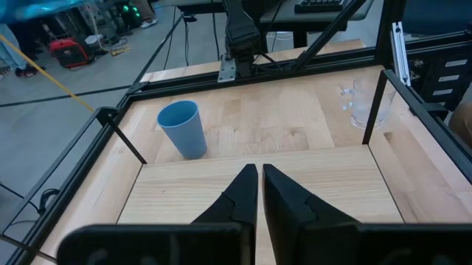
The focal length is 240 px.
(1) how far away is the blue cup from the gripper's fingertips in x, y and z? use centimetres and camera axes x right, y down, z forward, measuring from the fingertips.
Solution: (-11.4, -1.5, 33.8)
